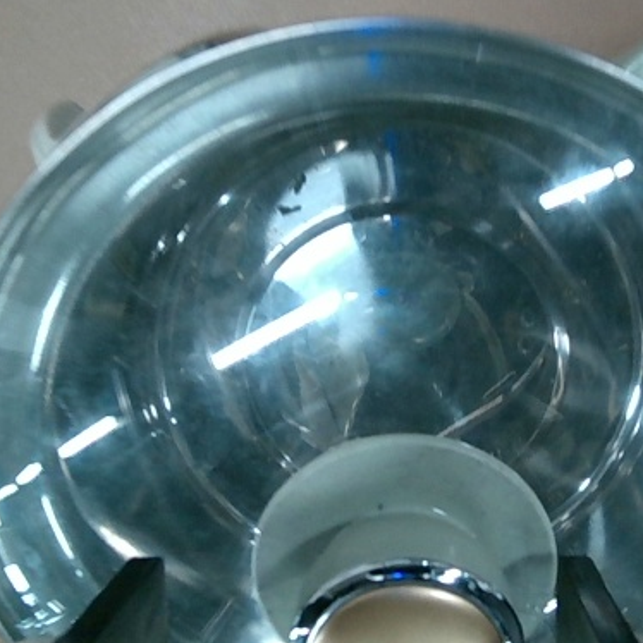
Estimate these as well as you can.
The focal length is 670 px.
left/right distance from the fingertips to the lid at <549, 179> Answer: Right by 4.9cm.
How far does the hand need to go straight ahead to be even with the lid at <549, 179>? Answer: 2.3cm.
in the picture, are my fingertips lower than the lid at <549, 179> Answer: Yes.
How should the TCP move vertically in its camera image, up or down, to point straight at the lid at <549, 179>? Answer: Up.
